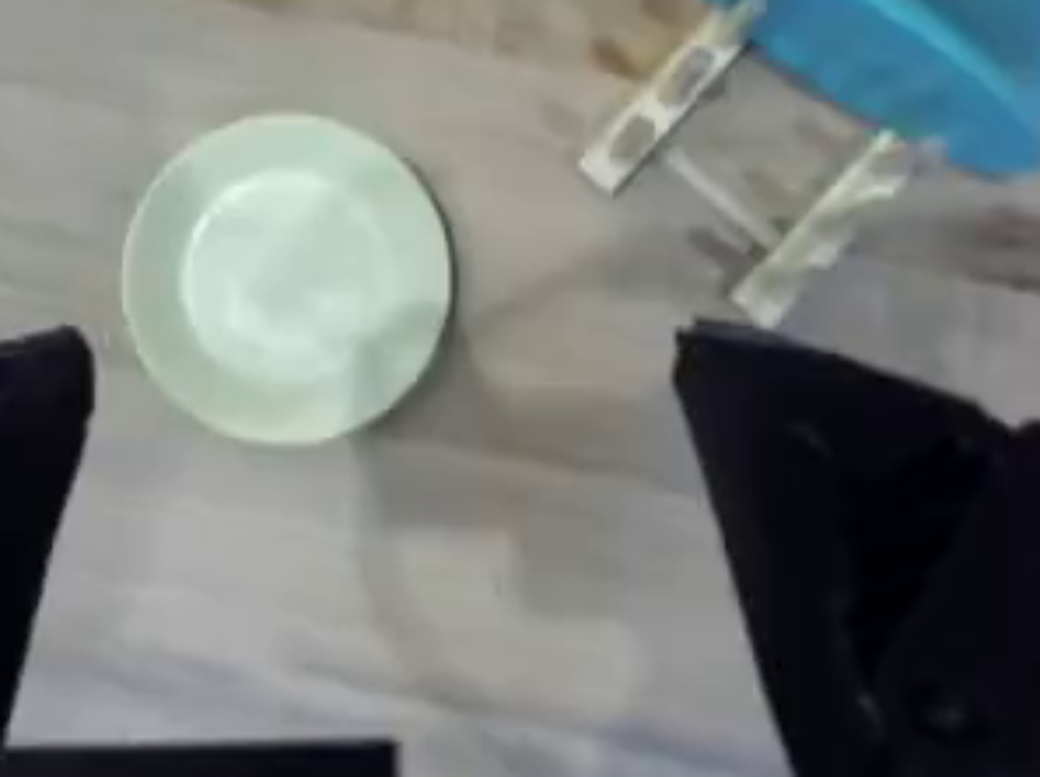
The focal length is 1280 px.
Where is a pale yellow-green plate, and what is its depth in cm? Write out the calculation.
Pixel: (285, 271)
Edge pixels: (124, 280), (449, 280)
Size in the image = 449 - 124 = 325 px
True size ~ 11.4 cm
Depth = focal length * true size / size in the image = 1280 * 11.4 / 325 = 44.9 cm
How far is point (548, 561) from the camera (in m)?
0.435
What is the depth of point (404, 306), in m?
0.436
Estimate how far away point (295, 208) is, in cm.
44.4
